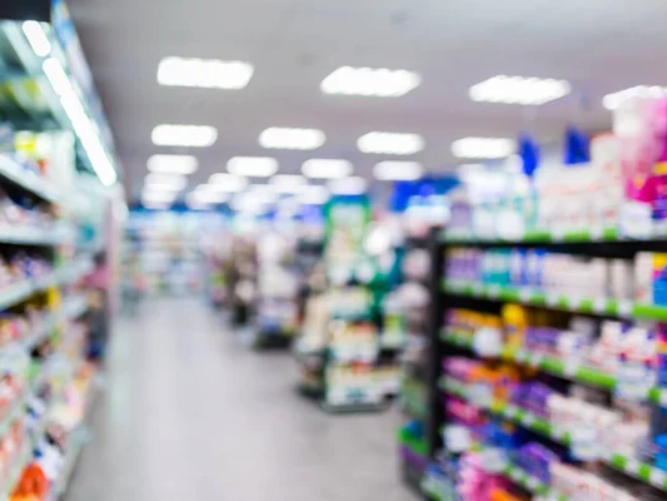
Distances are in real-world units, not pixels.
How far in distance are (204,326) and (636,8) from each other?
11934mm

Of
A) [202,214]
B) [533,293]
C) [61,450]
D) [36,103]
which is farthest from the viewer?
[202,214]

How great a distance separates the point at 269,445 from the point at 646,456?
3743 millimetres

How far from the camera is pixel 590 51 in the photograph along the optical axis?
21.9 ft

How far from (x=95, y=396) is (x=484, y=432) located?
16.9 ft

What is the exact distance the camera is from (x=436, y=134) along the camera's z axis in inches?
458

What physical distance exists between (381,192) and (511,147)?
7950 millimetres

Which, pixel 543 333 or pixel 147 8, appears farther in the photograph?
pixel 147 8

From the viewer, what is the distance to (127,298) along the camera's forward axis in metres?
19.6

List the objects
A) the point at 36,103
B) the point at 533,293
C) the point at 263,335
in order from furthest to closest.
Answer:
the point at 263,335, the point at 36,103, the point at 533,293

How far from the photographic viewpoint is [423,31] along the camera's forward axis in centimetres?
607

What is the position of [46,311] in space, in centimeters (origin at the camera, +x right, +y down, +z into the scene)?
(-208, 44, 488)

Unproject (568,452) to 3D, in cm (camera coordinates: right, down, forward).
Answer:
(123, 106, 358)

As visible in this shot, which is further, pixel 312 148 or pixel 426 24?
pixel 312 148

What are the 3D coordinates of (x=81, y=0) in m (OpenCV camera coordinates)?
(-1.97, -1.96, 5.29)

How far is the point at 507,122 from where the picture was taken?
10.5 metres

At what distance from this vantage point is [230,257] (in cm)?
1654

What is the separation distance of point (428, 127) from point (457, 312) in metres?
6.98

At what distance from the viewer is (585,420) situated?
10.2ft

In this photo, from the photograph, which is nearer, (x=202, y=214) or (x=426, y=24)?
(x=426, y=24)

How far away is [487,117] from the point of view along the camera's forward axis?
1018 cm

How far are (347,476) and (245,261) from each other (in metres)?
9.90

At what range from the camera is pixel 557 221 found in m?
3.38
